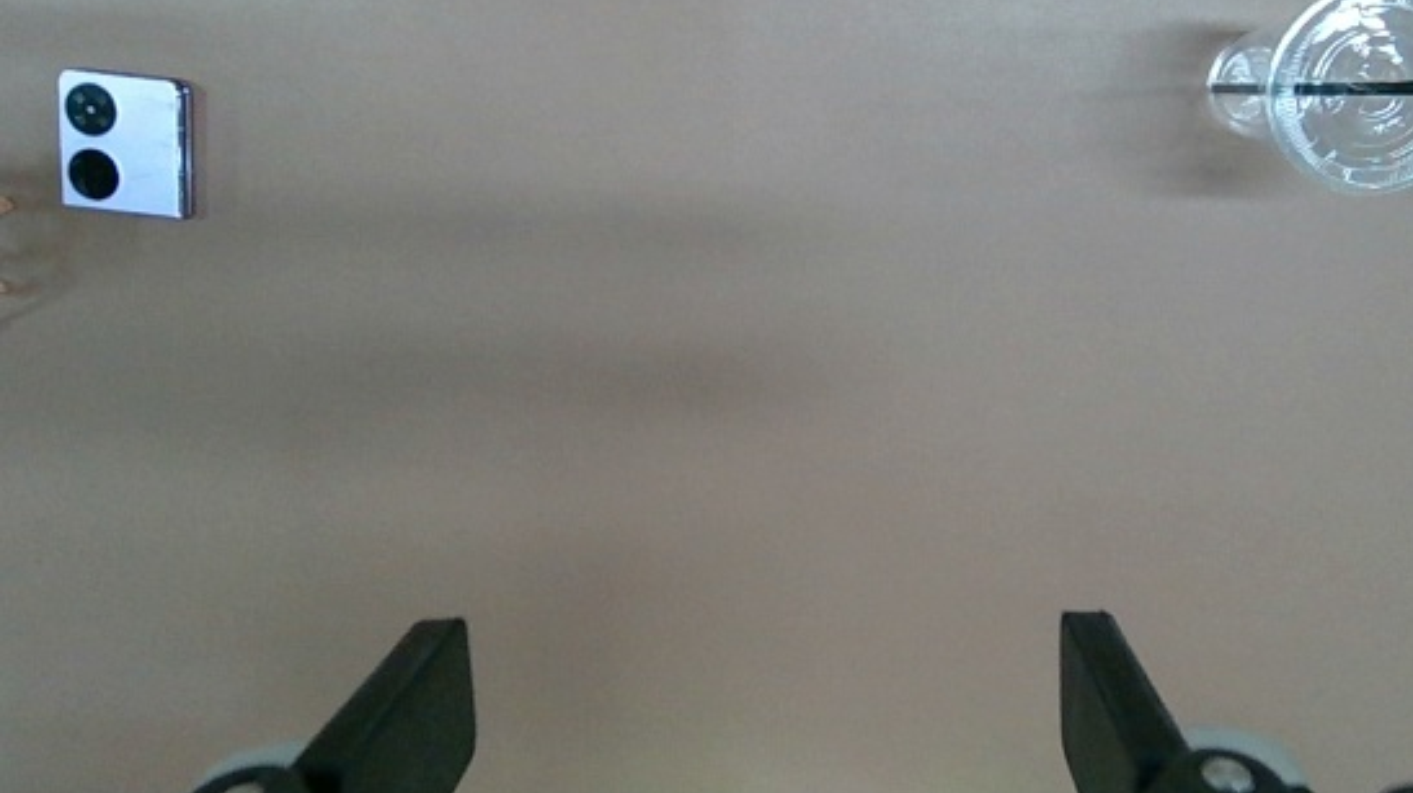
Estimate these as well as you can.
<question>For my lab report, what is the width of the phone?</question>
<answer>81 mm</answer>
<question>How far does the camera sit from the cup?</question>
<answer>454 mm</answer>
